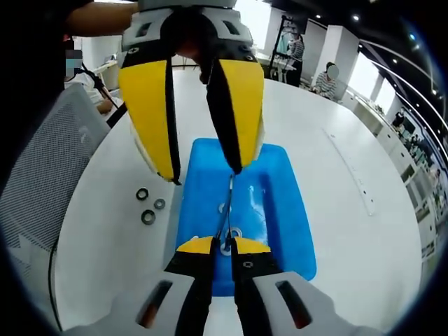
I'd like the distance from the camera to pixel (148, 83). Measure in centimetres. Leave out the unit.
4.3
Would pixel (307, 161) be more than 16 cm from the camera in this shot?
yes
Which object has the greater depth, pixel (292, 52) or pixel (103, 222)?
pixel (292, 52)
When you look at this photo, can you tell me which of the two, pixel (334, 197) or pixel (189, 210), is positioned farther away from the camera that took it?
pixel (334, 197)
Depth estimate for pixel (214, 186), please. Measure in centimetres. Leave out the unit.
20.1
